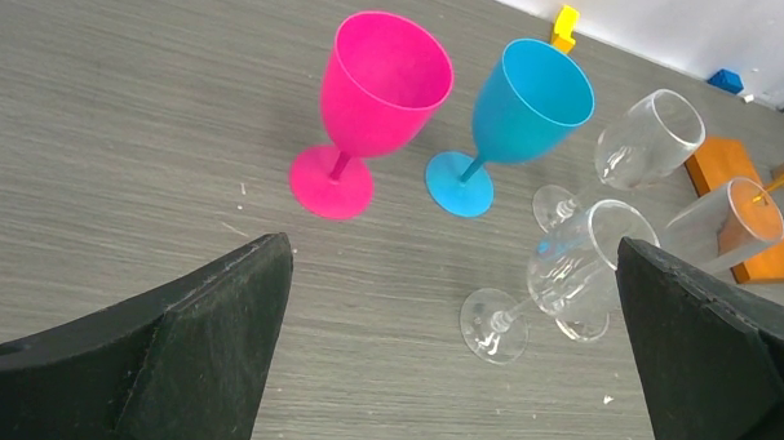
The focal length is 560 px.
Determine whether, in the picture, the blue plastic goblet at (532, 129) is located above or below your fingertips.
Above
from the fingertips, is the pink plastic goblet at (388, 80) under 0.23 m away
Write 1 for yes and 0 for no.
0
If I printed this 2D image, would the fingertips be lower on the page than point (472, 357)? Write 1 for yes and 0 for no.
0
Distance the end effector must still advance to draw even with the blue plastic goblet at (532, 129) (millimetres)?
219 mm
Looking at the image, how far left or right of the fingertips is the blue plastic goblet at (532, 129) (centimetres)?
Right: 5.7 cm
